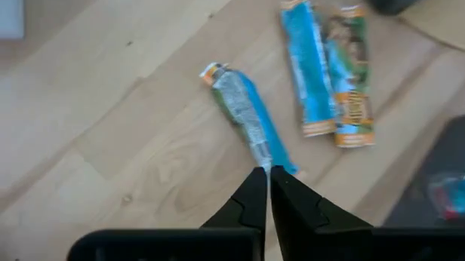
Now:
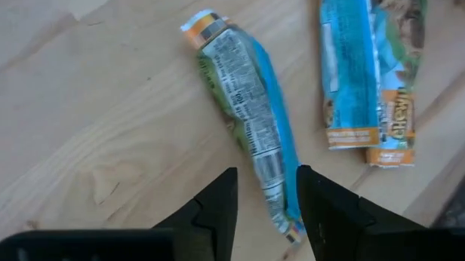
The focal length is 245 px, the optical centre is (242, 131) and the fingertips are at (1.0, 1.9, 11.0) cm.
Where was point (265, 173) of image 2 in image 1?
[259, 155]
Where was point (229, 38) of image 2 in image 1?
[227, 77]
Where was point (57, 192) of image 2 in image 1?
[140, 178]
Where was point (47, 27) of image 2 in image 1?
[130, 85]
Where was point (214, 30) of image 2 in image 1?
[219, 73]
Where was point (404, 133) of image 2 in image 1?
[361, 121]
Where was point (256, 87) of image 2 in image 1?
[247, 103]
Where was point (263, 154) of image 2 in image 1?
[255, 143]
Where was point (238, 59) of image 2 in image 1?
[234, 88]
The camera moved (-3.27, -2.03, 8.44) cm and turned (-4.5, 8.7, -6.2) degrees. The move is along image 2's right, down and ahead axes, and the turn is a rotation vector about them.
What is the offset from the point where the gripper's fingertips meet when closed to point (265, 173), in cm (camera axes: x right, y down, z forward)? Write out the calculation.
In image 1: (259, 155)
Lens distortion: small
With the camera's turn undone = (259, 155) rotated by (4.5, -8.7, 6.2) degrees = (220, 135)
Disparity in x = 220 - 265 = -45 px
Pixels from centre = 220 - 242 = -22 px
Depth = (focal length * move right - pixels from centre * move ahead) / disparity = (245 * (-3.27) - (-22) * 8.44) / (-45) = (-801.15 - (-185.68)) / (-45) = -615.47 / (-45) = 13.7 cm
Right of the camera = (x - centre x) * depth / focal length = (265 - 242) * 13.7 / 245 = 1.3 cm
Down from the camera = (y - centre y) * depth / focal length = (173 - 131) * 13.7 / 245 = 2.3 cm
From the fingertips = (right, down, depth) - fingertips = (1.3, 2.3, 13.7) - (1.0, 1.9, 11.0) = (0.3, 0.4, 2.7) cm
Would closing now pinch that exact spot? no
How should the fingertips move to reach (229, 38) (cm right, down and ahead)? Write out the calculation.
In image 1: (227, 77)
Lens distortion: small
With the camera's turn undone = (227, 77) rotated by (4.5, -8.7, 6.2) degrees = (196, 52)
Disparity in x = 196 - 229 = -33 px
Pixels from centre = 196 - 242 = -46 px
Depth = (focal length * move right - pixels from centre * move ahead) / disparity = (245 * (-3.27) - (-46) * 8.44) / (-33) = (-801.15 - (-388.24)) / (-33) = -412.91 / (-33) = 12.5 cm
Right of the camera = (x - centre x) * depth / focal length = (229 - 242) * 12.5 / 245 = -0.7 cm
Down from the camera = (y - centre y) * depth / focal length = (38 - 131) * 12.5 / 245 = -4.7 cm
From the fingertips = (right, down, depth) - fingertips = (-0.7, -4.7, 12.5) - (1.0, 1.9, 11.0) = (-1.7, -6.6, 1.5) cm
Would closing now pinch that exact spot? no
